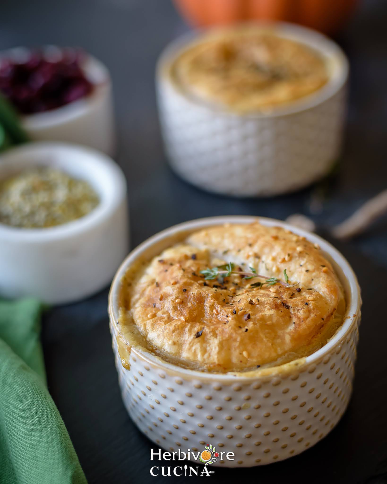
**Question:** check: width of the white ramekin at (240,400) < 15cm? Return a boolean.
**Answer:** true

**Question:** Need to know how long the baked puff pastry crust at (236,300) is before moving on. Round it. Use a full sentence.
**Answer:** Along its longest axis, the baked puff pastry crust at (236,300) measures 9cm.

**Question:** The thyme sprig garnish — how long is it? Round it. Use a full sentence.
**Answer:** The real-world length of the thyme sprig garnish comes to approximately 4cm.

